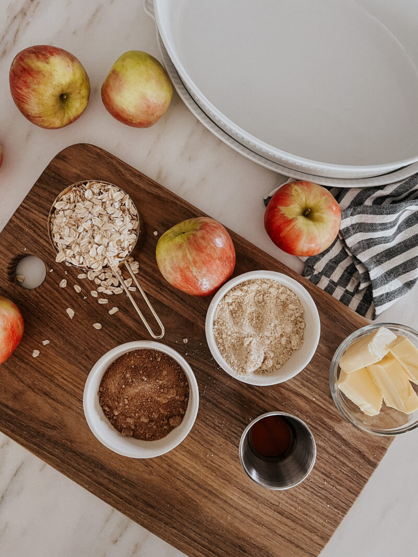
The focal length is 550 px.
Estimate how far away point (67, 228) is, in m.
0.50
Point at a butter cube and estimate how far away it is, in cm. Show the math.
Position in the image: (367, 350)
Edges: (341, 368), (393, 332)
Apparent span = sqrt((393 - 341)^2 + (368 - 332)^2) = 63 px
True span: about 5.4 cm
Depth = focal length * true span / apparent span = 550 * 5.4 / 63 = 47.1 cm
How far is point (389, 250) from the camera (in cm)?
51.9
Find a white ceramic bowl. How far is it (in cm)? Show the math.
Position in the image: (110, 430)
Edges: (91, 368), (178, 443)
Apparent span = sqrt((178 - 91)^2 + (443 - 368)^2) = 115 px
True span: about 10.0 cm
Depth = focal length * true span / apparent span = 550 * 10.0 / 115 = 47.8 cm
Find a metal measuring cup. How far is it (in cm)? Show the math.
Position in the image: (120, 263)
Edges: (66, 188), (163, 335)
Apparent span = sqrt((163 - 66)^2 + (335 - 188)^2) = 176 px
True span: about 16.2 cm
Depth = focal length * true span / apparent span = 550 * 16.2 / 176 = 50.6 cm
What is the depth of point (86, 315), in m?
0.51
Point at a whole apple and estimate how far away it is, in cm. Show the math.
Position in the image: (49, 85)
Edges: (22, 50), (74, 119)
Apparent span = sqrt((74 - 22)^2 + (119 - 50)^2) = 86 px
True span: about 7.7 cm
Depth = focal length * true span / apparent span = 550 * 7.7 / 86 = 49.2 cm
